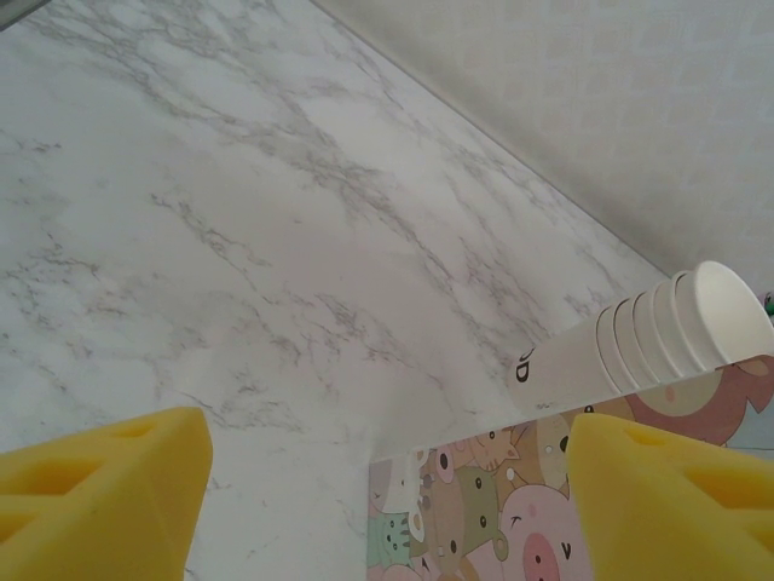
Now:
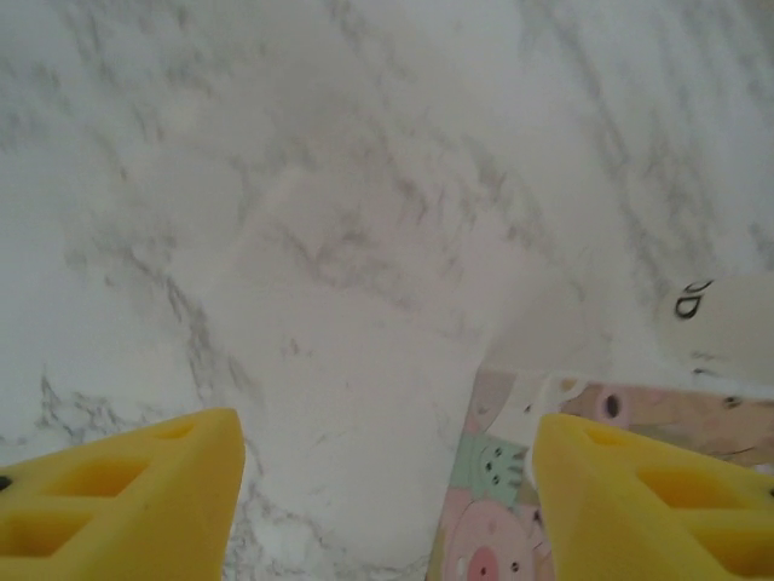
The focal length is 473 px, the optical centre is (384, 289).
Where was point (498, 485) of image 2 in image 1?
[397, 550]
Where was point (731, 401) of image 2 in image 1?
[490, 432]
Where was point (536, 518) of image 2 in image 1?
[423, 564]
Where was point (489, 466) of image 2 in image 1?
[388, 538]
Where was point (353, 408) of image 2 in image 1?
[272, 521]
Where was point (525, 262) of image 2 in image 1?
[388, 371]
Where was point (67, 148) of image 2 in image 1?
[18, 381]
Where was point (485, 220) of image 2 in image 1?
[348, 350]
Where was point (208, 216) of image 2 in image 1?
[132, 402]
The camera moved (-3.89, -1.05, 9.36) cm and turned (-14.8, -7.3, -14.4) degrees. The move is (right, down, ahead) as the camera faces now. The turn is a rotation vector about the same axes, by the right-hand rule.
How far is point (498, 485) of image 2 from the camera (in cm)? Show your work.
Same point in image 1: (397, 550)
Lens distortion: small
With the camera's turn undone = (397, 550) rotated by (14.8, 7.3, 14.4) degrees = (408, 412)
Shift in x = 408 - 498 = -90 px
Pixels from centre = 408 - 384 = 24 px
Depth = (focal length × move right - pixels from centre × move ahead) / shift = (473 × (-3.89) - 24 × 9.36) / (-90) = (-1839.97 - 224.64) / (-90) = -2064.61 / (-90) = 22.9 cm
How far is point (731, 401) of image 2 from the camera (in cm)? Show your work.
Same point in image 1: (490, 432)
Lens distortion: small
With the camera's turn undone = (490, 432) rotated by (14.8, 7.3, 14.4) degrees = (524, 338)
Shift in x = 524 - 731 = -207 px
Pixels from centre = 524 - 384 = 140 px
Depth = (focal length × move right - pixels from centre × move ahead) / shift = (473 × (-3.89) - 140 × 9.36) / (-207) = (-1839.97 - 1310.4) / (-207) = -3150.37 / (-207) = 15.2 cm
